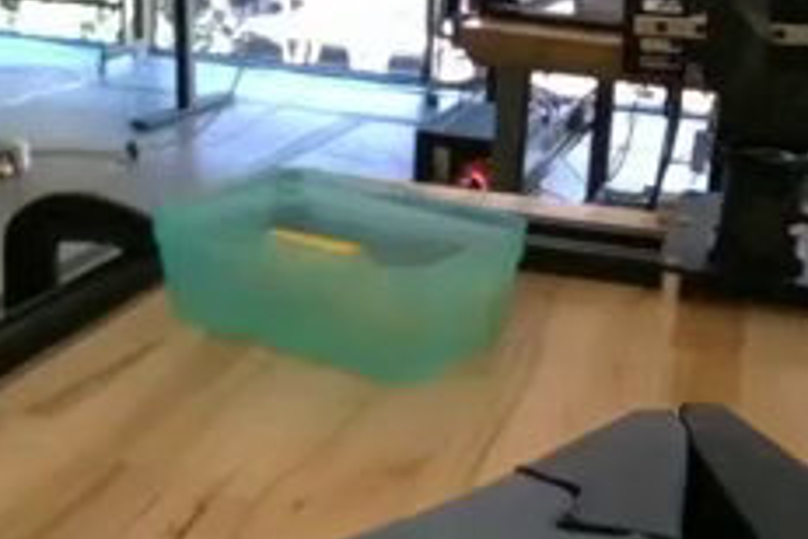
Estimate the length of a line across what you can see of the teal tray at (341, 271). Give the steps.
Physical size ≈ 19.5 cm
Edges: (159, 231), (503, 311)
Size in pixels = √((503 − 159)² + (311 − 231)²) = 353 px
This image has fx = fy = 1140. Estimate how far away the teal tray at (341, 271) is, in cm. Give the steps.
Distance from the camera = focal length × physical size ÷ size in pixels = 1140 × 19.5 ÷ 353 = 63.0 cm
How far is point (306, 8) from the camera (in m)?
4.387
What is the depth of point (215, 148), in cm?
388.5
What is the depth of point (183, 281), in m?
0.631
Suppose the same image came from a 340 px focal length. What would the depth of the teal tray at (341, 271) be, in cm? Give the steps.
Distance from the camera = focal length × physical size ÷ size in pixels = 340 × 19.5 ÷ 353 = 18.8 cm
